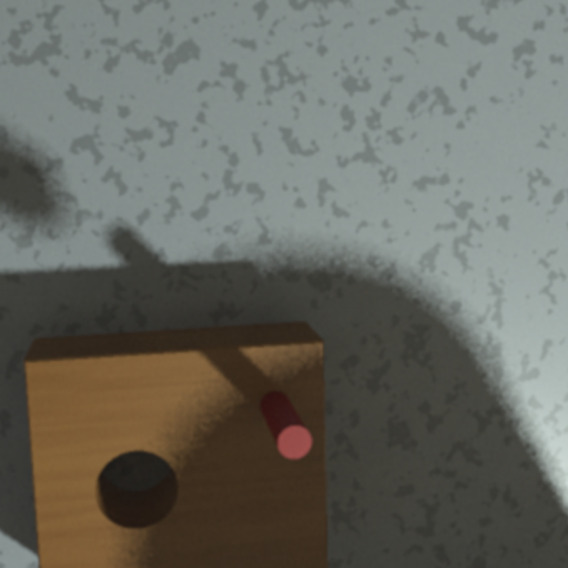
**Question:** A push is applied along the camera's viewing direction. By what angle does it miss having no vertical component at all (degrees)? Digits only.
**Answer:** 75

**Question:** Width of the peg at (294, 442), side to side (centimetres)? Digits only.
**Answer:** 0.7

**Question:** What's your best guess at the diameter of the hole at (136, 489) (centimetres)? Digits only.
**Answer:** 1.8

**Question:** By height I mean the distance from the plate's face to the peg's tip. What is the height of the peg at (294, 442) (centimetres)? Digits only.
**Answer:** 2.2

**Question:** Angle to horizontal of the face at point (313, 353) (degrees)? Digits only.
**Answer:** 1

